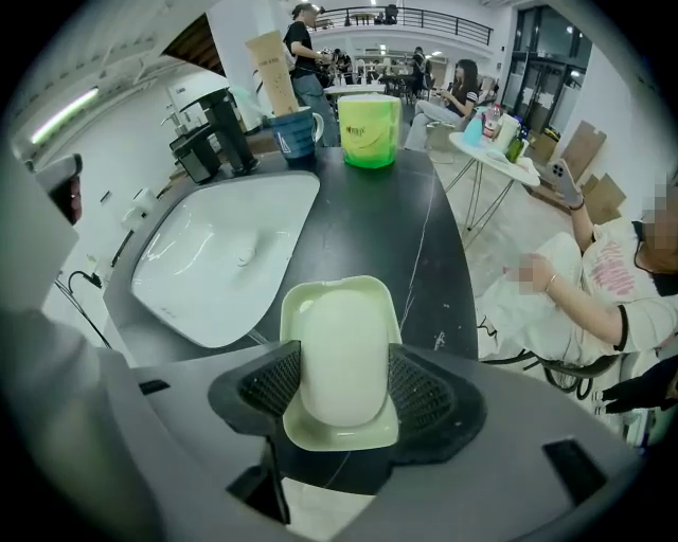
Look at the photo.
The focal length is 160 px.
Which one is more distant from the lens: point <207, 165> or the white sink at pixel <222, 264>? Point <207, 165> lies farther out.
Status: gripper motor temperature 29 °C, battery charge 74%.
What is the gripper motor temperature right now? The gripper motor temperature is 29 °C.
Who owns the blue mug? The photo can't tell me that.
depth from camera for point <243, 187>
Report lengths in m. It's about 0.258 m away.
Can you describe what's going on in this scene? A gripper is positioned around a pale oval bar in a light green dish on a dark countertop, next to a white basin and some cups. A person sits at the right holding a phone, and more people are in the bright, open room behind.
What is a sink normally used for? Washing hands or other things.
